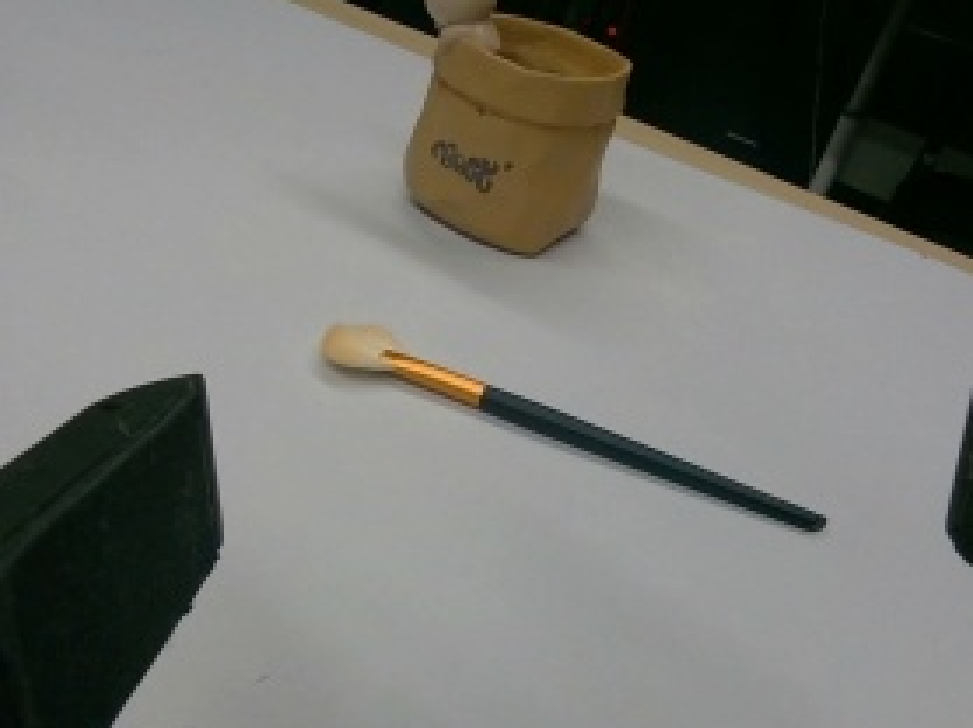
<question>To pick up the tan pot, how wide is it across? Report lengths in centimeters.</question>
<answer>around 7.5 cm</answer>
<question>Which is nearer to us in this shot, the makeup brush or the tan pot?</question>
<answer>the makeup brush</answer>
